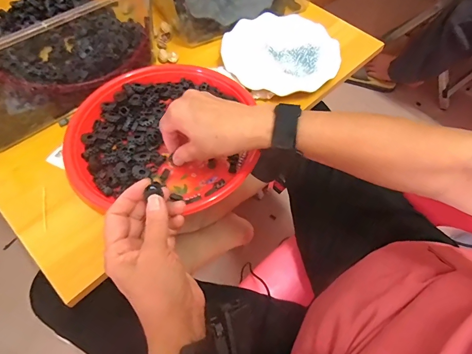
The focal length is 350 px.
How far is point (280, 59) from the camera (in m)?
0.55
